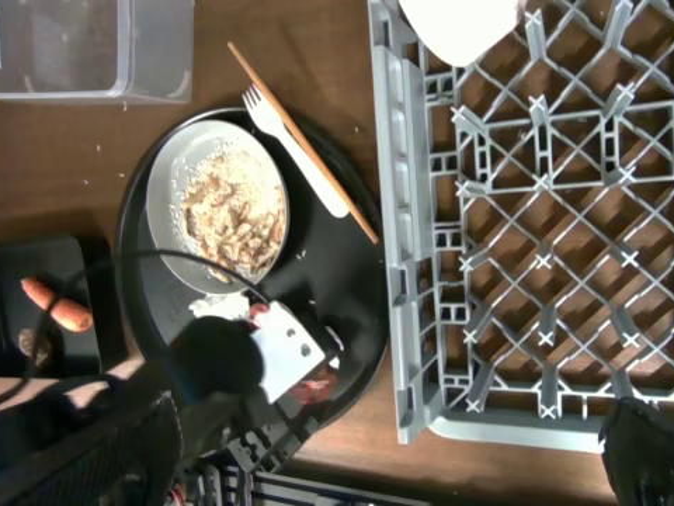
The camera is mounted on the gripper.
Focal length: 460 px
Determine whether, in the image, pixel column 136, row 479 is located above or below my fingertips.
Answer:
below
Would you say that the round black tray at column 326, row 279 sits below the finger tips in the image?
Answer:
no
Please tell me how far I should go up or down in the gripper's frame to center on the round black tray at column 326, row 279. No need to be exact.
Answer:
down by 15cm
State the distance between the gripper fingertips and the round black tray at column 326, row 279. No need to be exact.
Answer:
38cm
